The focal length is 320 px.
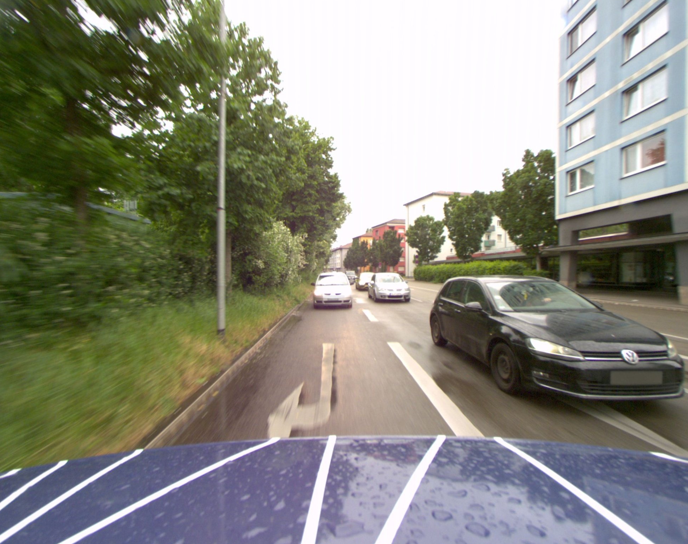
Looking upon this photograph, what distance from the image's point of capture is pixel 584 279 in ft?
78.7

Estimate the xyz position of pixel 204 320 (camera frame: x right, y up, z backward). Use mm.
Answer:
(-3113, -1079, -7033)

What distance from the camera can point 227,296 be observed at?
9359 millimetres

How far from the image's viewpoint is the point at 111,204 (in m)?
5.66

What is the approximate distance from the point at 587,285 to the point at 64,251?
1158 inches

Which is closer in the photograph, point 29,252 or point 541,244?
point 29,252

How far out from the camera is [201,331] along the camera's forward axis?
6237 mm

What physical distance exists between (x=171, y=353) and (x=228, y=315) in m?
3.72

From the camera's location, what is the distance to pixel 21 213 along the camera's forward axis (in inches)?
170

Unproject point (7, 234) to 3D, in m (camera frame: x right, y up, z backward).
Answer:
(-4.10, 0.45, -3.79)

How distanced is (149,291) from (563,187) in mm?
22837

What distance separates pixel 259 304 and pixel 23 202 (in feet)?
21.8

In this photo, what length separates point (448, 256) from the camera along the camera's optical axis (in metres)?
53.5

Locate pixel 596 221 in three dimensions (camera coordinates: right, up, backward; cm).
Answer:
(1360, 270, -1803)

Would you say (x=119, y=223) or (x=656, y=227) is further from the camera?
(x=656, y=227)

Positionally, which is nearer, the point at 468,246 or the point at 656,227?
the point at 656,227

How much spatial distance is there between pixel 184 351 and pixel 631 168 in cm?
2080

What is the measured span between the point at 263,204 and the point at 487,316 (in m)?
6.64

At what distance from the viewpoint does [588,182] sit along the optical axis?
61.7ft

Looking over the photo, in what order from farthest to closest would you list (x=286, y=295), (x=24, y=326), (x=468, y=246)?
1. (x=468, y=246)
2. (x=286, y=295)
3. (x=24, y=326)

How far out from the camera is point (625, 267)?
20.8m

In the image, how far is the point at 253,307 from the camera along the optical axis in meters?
9.67

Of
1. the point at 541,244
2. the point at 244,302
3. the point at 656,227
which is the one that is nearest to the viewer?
the point at 244,302
